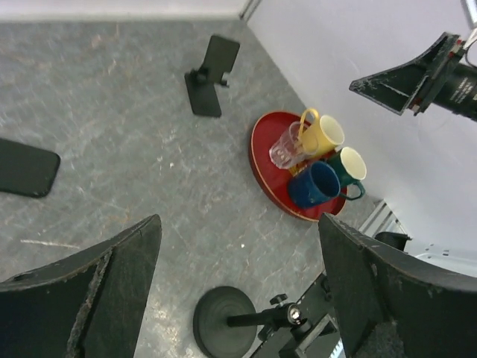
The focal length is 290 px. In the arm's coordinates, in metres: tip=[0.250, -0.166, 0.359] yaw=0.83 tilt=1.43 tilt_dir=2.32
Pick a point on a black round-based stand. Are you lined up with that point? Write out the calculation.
Black round-based stand: at (219, 339)
Spot straight below the gripper: (123, 303)
Error right in the picture ≈ 0.147 m
Error up in the picture ≈ -0.044 m
Picture right, in the arm's axes = (cos(yaw), sin(yaw)) = (cos(0.83), sin(0.83)) = (0.675, 0.738)
Picture up, in the arm's axes = (-sin(yaw), cos(yaw)) = (-0.738, 0.675)
Move = error right × picture right + error up × picture up = 0.147 × (0.675, 0.738) + (-0.044) × (-0.738, 0.675) = (0.132, 0.079) m
New position = tip + move = (0.250, -0.166) + (0.132, 0.079) = (0.382, -0.087) m
Length of the move = √(0.132² + 0.079²) = 0.154 m
Lined up (within 0.02 m)? 0.154 ≥ 0.02, so no
